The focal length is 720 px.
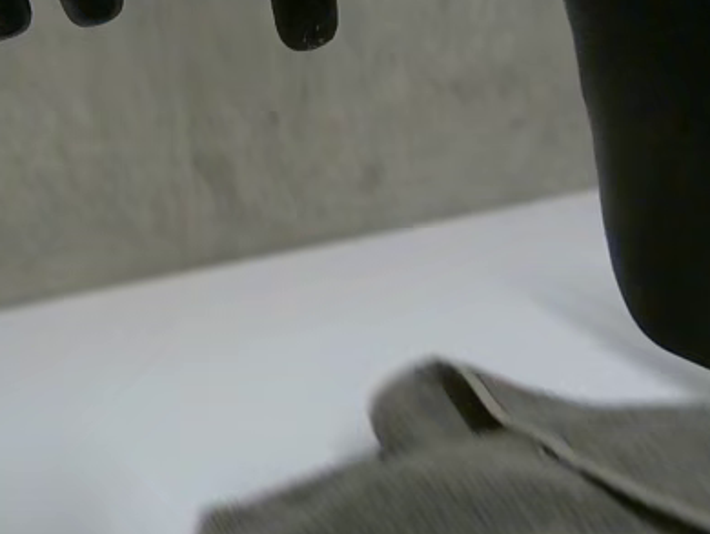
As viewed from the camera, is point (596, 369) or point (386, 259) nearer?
point (596, 369)

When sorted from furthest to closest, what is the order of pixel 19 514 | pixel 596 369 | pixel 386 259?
pixel 386 259, pixel 596 369, pixel 19 514

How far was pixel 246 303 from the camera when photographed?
68.0cm

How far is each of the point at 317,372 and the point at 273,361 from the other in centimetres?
3.9

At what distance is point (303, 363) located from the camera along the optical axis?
1.927ft

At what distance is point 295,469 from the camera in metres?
0.475

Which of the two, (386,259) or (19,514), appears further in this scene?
(386,259)

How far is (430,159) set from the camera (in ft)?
2.743

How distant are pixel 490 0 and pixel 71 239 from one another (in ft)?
1.730

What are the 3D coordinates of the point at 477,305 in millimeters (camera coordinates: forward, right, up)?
(680, 113, -34)

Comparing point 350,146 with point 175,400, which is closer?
point 175,400

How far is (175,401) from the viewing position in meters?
0.539

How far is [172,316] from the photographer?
0.657 meters

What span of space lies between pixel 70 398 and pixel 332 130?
389 millimetres

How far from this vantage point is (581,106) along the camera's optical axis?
3.022 feet

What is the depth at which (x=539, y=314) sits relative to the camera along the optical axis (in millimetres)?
664

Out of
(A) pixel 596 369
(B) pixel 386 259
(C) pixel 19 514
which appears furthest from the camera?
(B) pixel 386 259

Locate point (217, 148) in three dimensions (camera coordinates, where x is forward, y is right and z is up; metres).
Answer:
(0.715, -0.141, 0.121)

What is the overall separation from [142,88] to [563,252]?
46.5 centimetres

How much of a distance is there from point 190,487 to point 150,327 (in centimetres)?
21.3

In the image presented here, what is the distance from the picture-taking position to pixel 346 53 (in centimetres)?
74.6

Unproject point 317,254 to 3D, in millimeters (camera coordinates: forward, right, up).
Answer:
(783, -42, 15)

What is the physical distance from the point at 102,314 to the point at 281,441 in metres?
0.254
